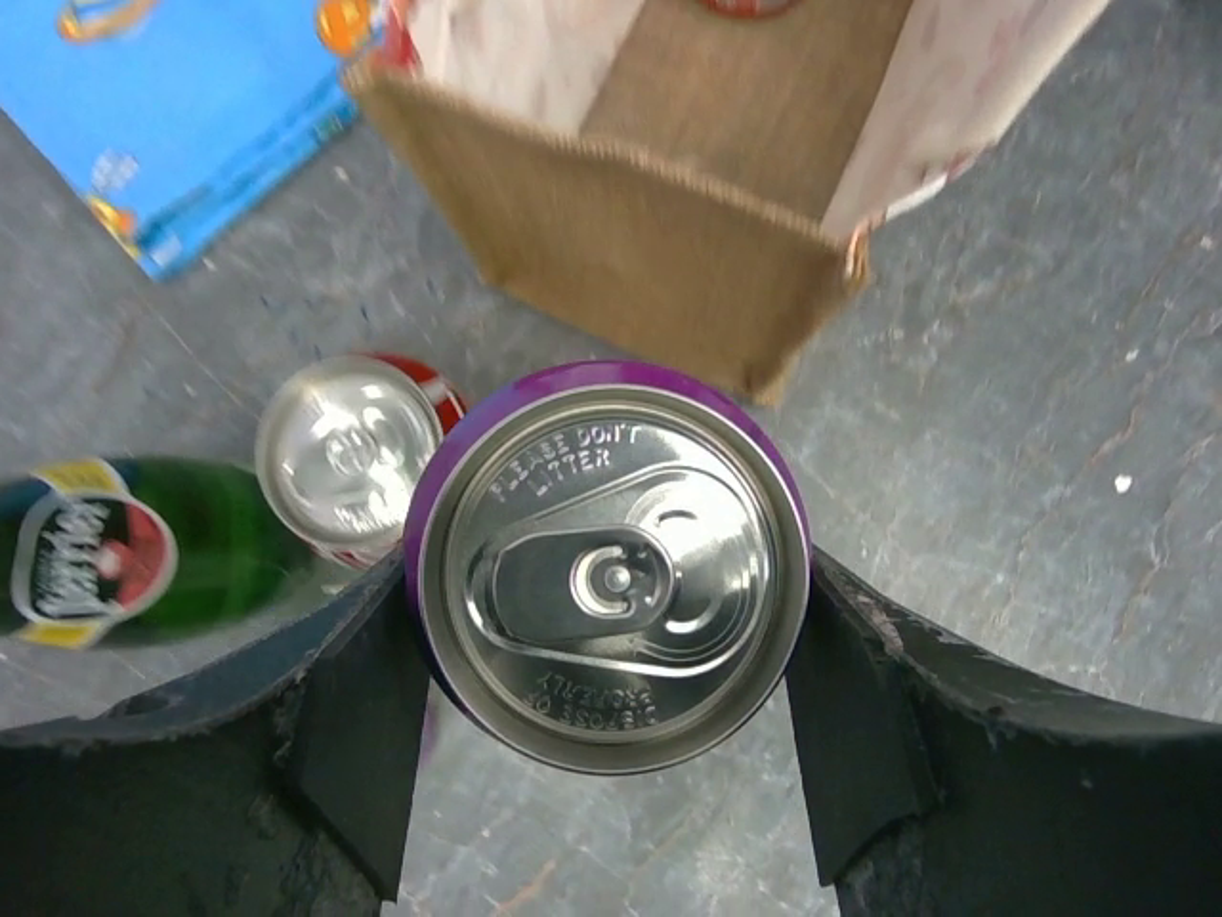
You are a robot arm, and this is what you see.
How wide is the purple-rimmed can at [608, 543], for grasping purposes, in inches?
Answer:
Approx. 2.2 inches
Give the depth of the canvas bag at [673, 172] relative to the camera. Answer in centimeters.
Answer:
Approx. 17.4 centimeters
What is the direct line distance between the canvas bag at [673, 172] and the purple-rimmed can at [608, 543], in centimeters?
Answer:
Approx. 11.0 centimeters
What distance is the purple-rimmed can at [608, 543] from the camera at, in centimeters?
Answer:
Approx. 9.9 centimeters
